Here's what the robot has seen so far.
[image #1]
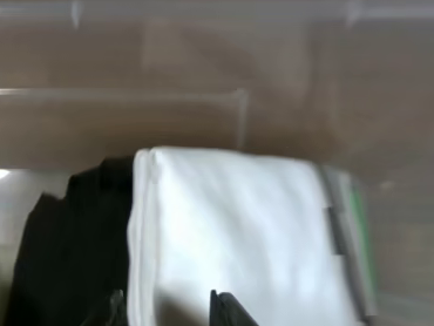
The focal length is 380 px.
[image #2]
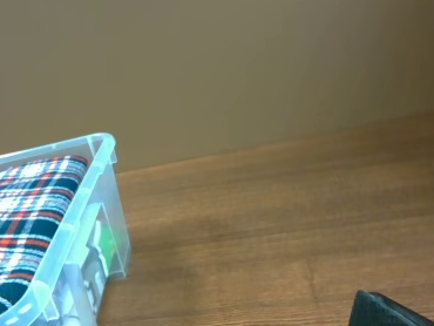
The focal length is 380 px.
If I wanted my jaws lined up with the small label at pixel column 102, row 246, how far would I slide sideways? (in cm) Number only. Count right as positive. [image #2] -6.9
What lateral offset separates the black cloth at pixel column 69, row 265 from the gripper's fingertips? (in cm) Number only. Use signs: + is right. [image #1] -4.5
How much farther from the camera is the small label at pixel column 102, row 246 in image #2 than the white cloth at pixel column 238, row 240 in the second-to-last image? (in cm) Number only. 20.1
